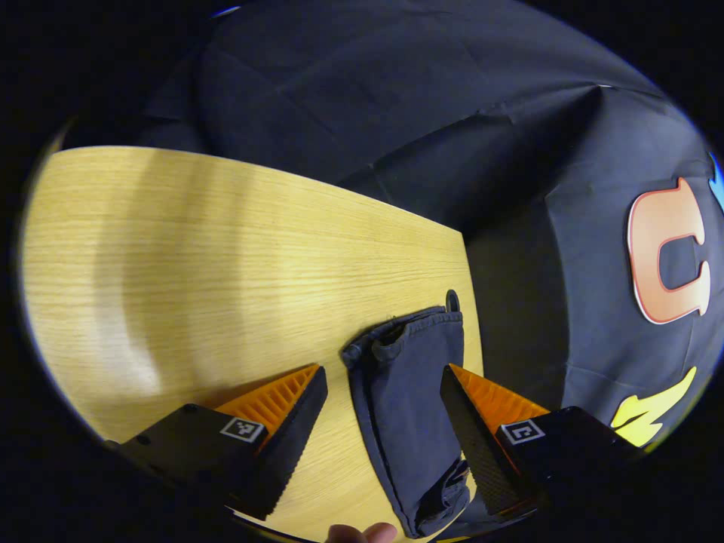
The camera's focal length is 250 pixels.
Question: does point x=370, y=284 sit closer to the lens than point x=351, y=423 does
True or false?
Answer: False

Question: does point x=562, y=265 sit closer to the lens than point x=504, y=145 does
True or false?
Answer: True

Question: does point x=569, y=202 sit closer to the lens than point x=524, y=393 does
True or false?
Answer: True

